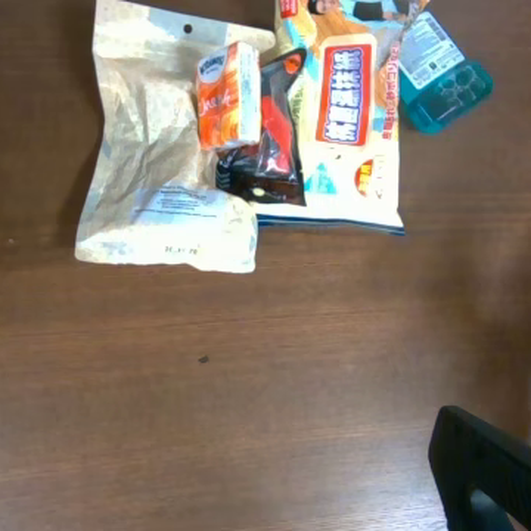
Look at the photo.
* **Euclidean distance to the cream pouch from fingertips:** 0.314 m
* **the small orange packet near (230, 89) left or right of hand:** right
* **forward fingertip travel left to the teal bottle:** 0.379 m
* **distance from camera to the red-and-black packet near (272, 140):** 0.393 m
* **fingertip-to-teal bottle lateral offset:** right: 0.218 m
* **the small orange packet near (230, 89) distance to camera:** 0.367 m
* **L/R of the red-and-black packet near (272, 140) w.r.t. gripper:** right
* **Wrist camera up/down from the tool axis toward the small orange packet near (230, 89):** up
